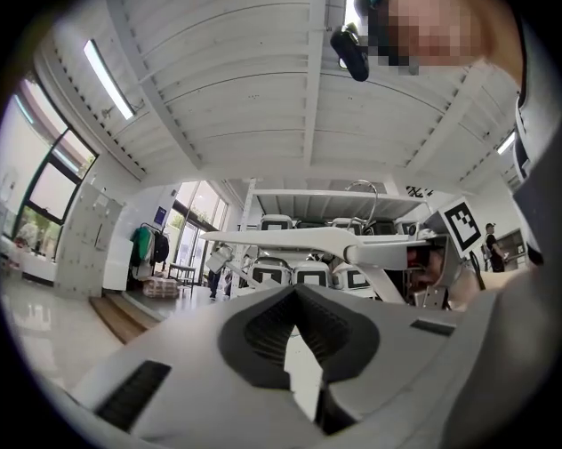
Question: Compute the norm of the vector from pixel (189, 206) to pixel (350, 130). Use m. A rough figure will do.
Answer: 4.4 m

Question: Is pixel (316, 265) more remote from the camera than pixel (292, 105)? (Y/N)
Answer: N

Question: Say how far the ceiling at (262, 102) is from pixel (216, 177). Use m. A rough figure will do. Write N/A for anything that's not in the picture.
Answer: 1.3 m

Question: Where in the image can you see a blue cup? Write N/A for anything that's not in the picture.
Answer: N/A

